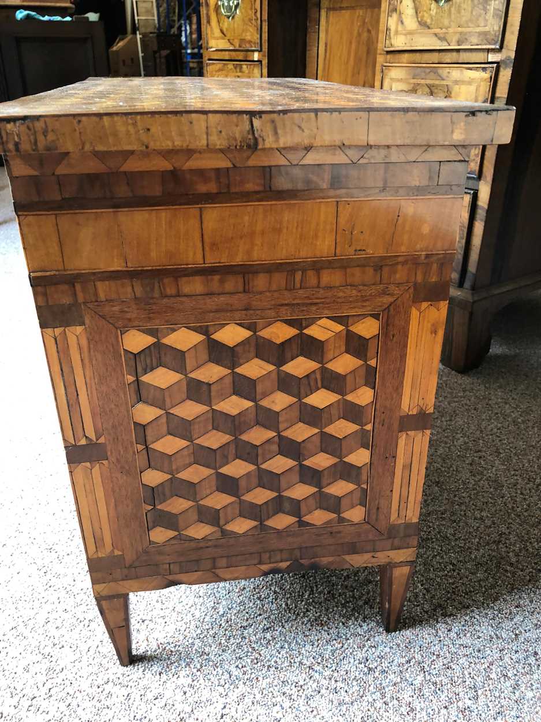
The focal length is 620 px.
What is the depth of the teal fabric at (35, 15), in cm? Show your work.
Edges: (14, 16), (72, 17)
Actual size ≈ 36.0 cm
Size in pixels = √((72 − 14)² + (17 − 16)²) = 58 px
Distance from the camera = focal length × actual size ÷ size in pixels = 620 × 36.0 ÷ 58 = 384.8 cm
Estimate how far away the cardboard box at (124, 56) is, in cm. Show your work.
Edges: (129, 34), (129, 77)
Actual size ≈ 29.6 cm
Size in pixels = 77 − 34 = 43 px
Distance from the camera = focal length × actual size ÷ size in pixels = 620 × 29.6 ÷ 43 = 426.8 cm
